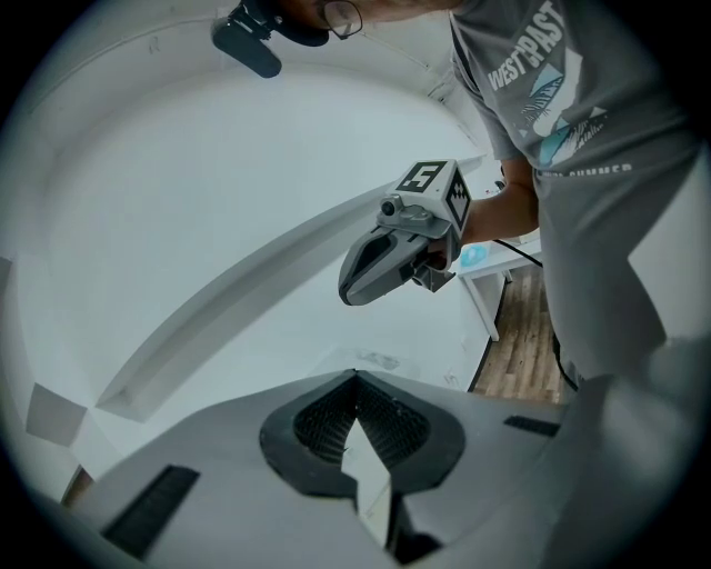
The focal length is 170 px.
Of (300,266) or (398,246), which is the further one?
(300,266)

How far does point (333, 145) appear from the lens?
0.628 m

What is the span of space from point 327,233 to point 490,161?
3.935 meters

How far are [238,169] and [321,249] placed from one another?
0.441 metres

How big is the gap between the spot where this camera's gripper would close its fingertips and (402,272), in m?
0.097

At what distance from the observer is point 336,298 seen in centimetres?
69.0

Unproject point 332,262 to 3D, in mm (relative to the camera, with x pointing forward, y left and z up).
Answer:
(716, 97, 97)

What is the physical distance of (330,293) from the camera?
0.684 metres

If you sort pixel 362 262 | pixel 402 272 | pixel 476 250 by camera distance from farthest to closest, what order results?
pixel 476 250 → pixel 362 262 → pixel 402 272

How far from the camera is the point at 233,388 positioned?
46.3cm

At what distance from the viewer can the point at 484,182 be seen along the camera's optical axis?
6.683 ft

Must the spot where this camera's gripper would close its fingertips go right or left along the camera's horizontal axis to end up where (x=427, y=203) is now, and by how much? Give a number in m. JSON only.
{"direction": "right", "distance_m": 0.067}

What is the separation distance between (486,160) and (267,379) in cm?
443.1

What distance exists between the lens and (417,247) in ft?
0.526

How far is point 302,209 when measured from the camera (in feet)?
1.712

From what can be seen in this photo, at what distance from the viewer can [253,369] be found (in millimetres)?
510

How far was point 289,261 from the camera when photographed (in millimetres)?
637

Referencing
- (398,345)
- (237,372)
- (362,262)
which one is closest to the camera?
(362,262)

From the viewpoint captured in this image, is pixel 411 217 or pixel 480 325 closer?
pixel 411 217

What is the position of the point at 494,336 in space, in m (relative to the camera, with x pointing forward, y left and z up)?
(1.113, -1.146, -0.419)

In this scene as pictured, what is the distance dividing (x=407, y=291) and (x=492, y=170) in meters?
3.692

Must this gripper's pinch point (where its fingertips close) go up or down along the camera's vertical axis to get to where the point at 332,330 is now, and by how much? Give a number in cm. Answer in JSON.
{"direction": "down", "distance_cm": 12.9}

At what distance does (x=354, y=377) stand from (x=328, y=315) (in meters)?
0.577

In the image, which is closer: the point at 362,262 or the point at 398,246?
the point at 398,246

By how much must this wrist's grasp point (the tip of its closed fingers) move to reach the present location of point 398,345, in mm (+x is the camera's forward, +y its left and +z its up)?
(648, -196, -231)

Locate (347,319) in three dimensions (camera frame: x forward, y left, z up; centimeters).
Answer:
(69.1, 3.4, -14.3)

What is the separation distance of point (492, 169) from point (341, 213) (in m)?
3.773
